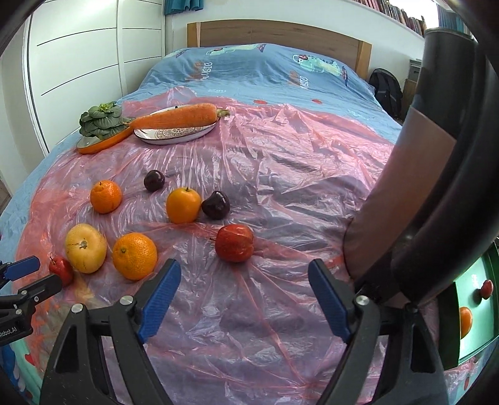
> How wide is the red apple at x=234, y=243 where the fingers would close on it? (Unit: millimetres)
33 millimetres
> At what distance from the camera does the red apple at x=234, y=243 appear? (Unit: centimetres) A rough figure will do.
16 centimetres
